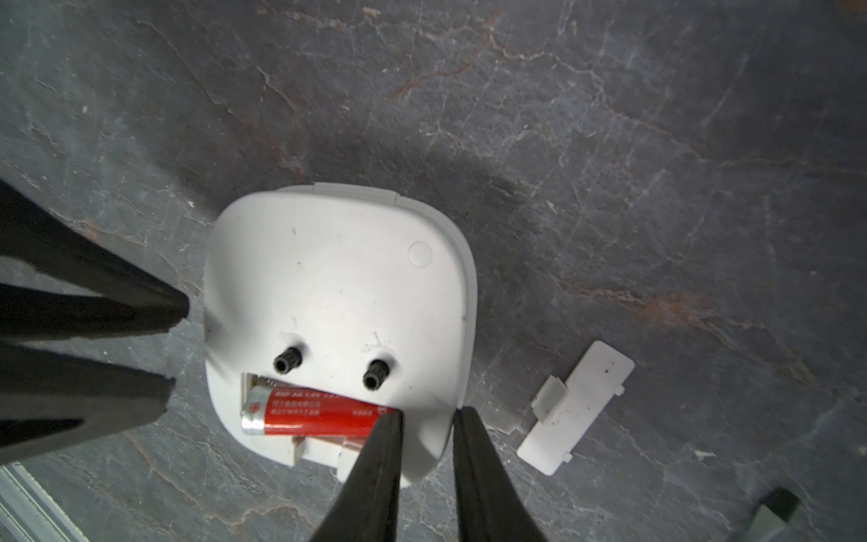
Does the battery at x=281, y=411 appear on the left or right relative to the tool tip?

left

